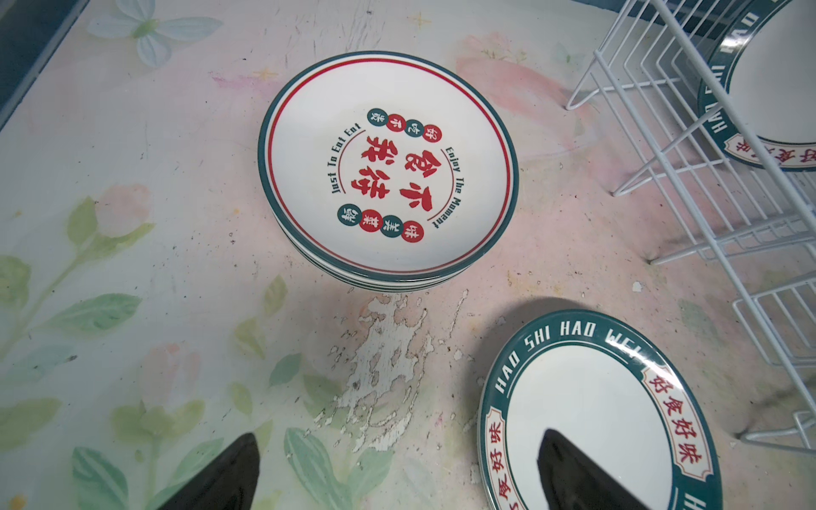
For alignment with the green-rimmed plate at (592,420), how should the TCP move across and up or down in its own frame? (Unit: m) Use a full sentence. Move the gripper 0.158 m to the right and 0.108 m down.
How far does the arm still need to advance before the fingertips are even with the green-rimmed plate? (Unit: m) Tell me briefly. Looks like 0.093 m.
